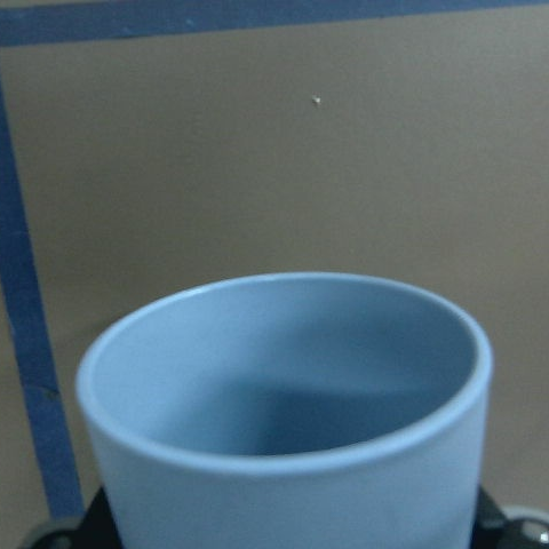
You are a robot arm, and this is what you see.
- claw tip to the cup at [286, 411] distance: 0.7 in
